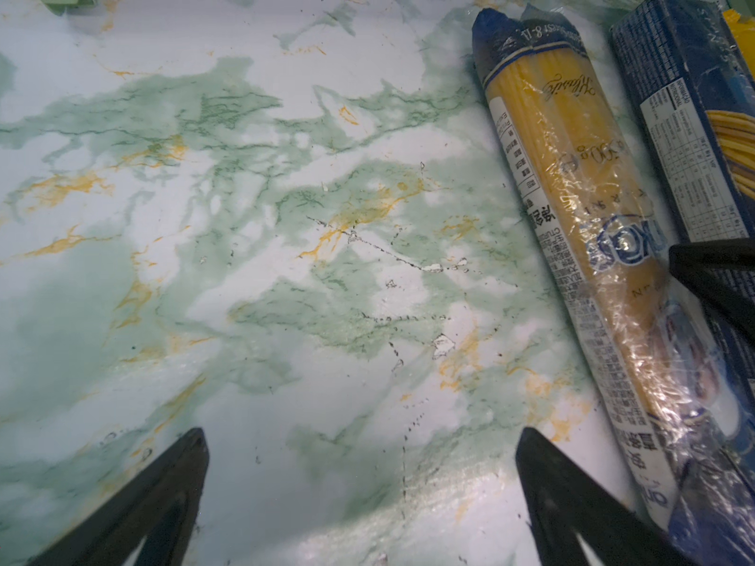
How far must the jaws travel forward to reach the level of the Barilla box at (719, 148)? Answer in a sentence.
The approach depth from the fingertips to the Barilla box at (719, 148) is about 126 mm.
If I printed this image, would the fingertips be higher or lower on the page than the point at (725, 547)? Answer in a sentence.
The fingertips are higher in the image.
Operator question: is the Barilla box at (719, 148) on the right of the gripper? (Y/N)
Y
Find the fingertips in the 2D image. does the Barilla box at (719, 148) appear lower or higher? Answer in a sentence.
In the 2D image, the Barilla box at (719, 148) appears higher than the fingertips.
